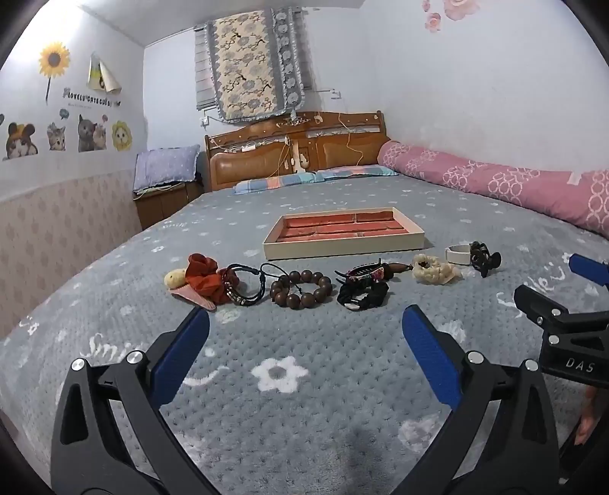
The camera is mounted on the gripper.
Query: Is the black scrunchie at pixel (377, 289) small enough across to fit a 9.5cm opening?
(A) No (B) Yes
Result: B
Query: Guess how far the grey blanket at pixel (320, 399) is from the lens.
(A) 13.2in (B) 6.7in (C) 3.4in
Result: B
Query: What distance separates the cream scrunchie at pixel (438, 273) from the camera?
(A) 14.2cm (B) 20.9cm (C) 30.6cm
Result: C
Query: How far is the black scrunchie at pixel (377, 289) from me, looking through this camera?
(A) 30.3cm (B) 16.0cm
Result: A
